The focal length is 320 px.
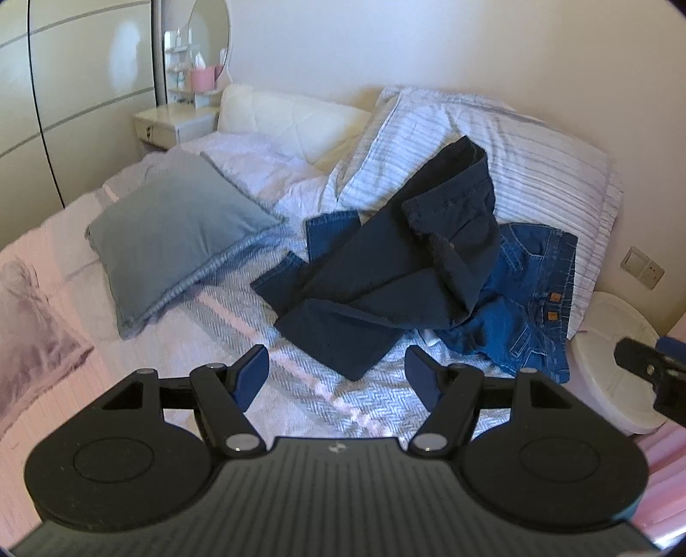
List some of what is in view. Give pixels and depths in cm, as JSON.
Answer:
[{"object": "blue jeans", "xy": [523, 300], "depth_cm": 64.5}, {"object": "bed", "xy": [300, 399], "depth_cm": 51.1}, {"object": "striped pillow", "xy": [536, 172], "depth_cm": 61.4}, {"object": "grey cushion", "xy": [172, 232], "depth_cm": 61.9}]

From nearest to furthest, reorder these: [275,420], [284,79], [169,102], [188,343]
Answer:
[275,420] < [188,343] < [284,79] < [169,102]

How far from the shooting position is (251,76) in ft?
3.526

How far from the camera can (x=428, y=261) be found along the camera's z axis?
63.5cm

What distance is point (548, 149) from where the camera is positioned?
1.982ft

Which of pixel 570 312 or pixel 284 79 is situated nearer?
pixel 570 312

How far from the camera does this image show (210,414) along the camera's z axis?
0.072m

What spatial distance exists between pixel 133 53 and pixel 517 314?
6.792 feet

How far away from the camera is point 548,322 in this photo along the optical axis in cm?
60.8

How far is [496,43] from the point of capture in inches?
24.48

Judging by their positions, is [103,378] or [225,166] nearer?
[103,378]

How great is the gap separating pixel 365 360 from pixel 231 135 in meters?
0.917

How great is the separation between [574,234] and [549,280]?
0.413 feet

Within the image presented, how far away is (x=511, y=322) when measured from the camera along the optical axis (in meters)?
0.576

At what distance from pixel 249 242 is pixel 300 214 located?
0.492ft

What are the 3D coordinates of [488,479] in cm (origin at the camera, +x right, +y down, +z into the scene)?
(2.9, 3.8, 4.7)

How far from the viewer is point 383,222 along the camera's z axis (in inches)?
26.99

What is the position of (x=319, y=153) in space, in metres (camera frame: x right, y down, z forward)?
(-0.046, -0.385, 0.942)
